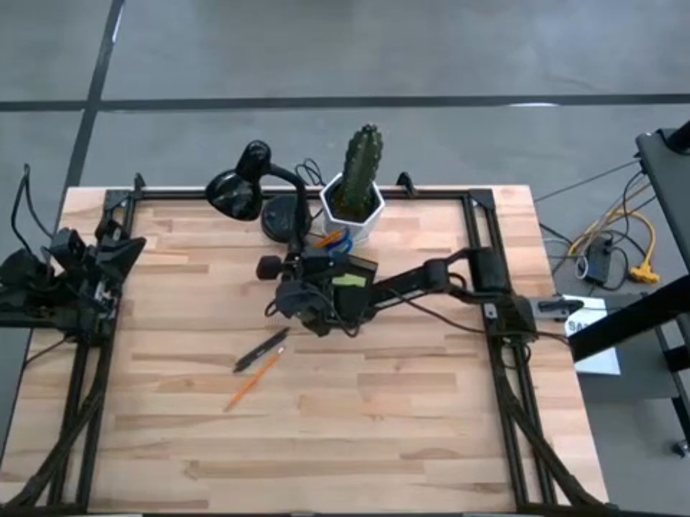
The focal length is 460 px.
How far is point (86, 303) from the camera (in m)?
0.687
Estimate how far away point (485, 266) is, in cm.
70.9
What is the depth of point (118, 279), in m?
0.742
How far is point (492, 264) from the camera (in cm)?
70.6
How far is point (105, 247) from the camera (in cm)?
74.6
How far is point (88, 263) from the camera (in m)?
0.740
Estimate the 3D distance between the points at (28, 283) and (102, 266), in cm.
11.8
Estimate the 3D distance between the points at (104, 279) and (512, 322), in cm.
74.8
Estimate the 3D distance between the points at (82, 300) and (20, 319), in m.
0.312
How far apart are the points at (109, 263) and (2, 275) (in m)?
0.168
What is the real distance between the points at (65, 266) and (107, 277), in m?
0.066
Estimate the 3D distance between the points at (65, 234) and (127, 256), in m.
0.101
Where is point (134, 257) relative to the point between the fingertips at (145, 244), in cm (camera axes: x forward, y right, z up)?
0.3, -2.0, -2.1
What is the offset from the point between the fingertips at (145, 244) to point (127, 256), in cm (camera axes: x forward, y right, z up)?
-0.3, -2.9, -1.9
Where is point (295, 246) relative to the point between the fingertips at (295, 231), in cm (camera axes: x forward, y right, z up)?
-3.5, -0.1, -3.1
